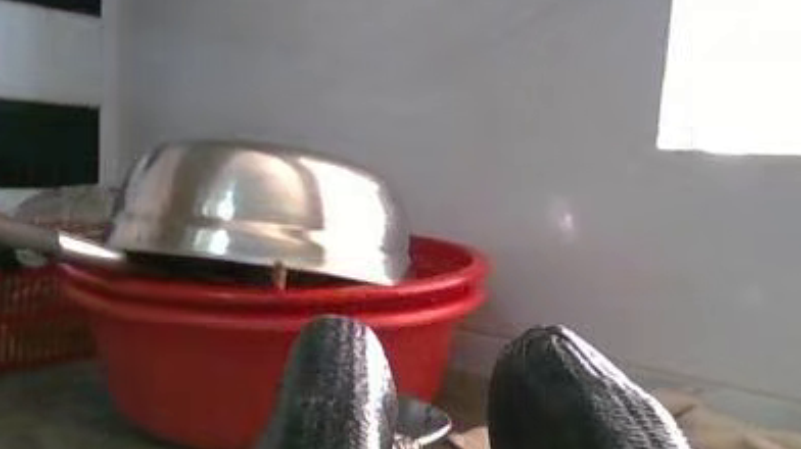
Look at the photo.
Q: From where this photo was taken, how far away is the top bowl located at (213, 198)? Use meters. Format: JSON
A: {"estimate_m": 0.493}
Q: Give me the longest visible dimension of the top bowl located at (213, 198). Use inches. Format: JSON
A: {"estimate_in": 7.0}
